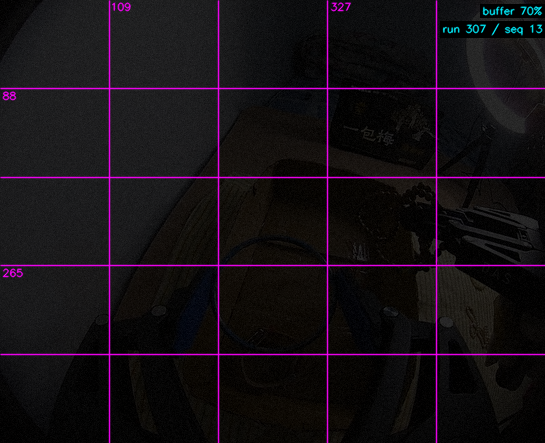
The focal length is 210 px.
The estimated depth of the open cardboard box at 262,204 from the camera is 25 cm.
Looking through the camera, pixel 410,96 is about 80 cm away.
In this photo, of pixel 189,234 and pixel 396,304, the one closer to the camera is pixel 396,304.
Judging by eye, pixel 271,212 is 26 cm from the camera.
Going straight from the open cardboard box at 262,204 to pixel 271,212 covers 2 cm.
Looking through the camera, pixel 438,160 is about 43 cm away.
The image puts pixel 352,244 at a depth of 24 cm.
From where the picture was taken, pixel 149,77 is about 18 cm away.
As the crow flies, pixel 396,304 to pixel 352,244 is 10 cm.
